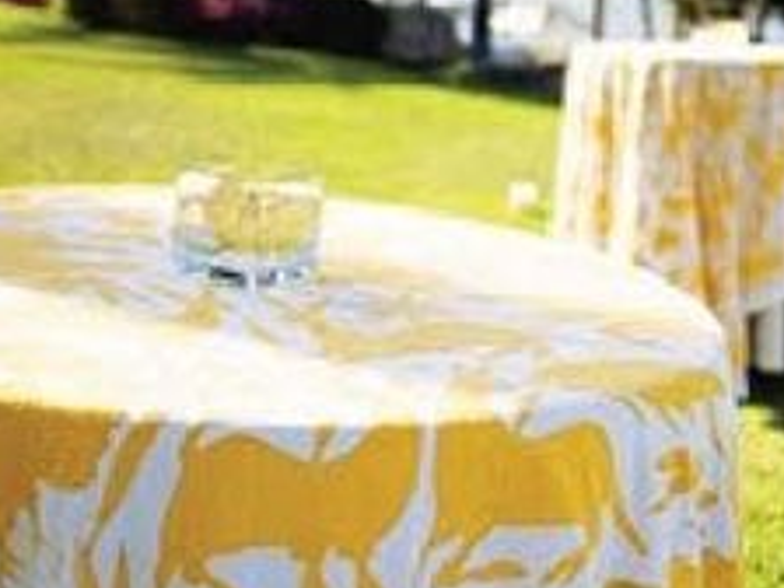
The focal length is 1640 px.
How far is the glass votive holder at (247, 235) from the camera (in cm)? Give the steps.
Endpoints: (170, 229), (322, 229)
Physical span ≈ 15.7 cm
Apparent span = 322 − 170 = 152 px
Distance = focal length × physical span / apparent span = 1640 × 15.7 / 152 = 169.4 cm
